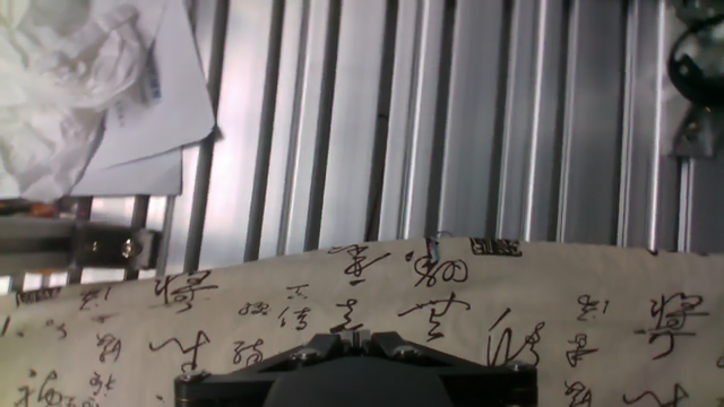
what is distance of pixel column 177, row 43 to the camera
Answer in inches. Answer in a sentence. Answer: From where the picture was taken, pixel column 177, row 43 is about 14.2 inches away.
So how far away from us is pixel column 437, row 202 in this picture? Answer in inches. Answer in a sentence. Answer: The depth of pixel column 437, row 202 is 13.5 inches.
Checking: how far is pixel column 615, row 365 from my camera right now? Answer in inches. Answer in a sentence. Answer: The depth of pixel column 615, row 365 is 12.8 inches.
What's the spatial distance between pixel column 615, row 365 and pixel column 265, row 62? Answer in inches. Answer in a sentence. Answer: The segment joining pixel column 615, row 365 and pixel column 265, row 62 has a length of 12.0 inches.
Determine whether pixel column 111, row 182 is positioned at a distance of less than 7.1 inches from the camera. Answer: No
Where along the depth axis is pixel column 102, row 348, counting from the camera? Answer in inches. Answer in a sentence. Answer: From the viewpoint of this photo, pixel column 102, row 348 is 13.5 inches away.
